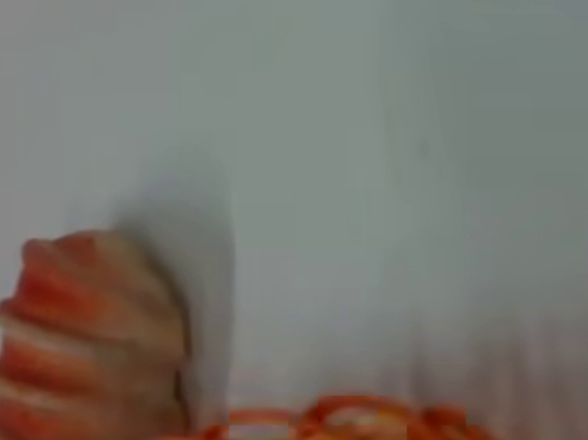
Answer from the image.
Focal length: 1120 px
What distance is the bread @ (74, 383) from the camera at? Tell me briefly.
Answer:
Approximately 0.296 meters.
What distance is the point at (183, 91) from the camera at? Tell me briefly.
Answer:
Approximately 0.325 meters.
What distance is the point at (577, 283) from the camera at? Tell me briefly.
Answer:
Approximately 0.227 meters.
What distance is the point at (280, 145) from the camera at? Tell me briefly.
Answer:
Approximately 0.295 meters.
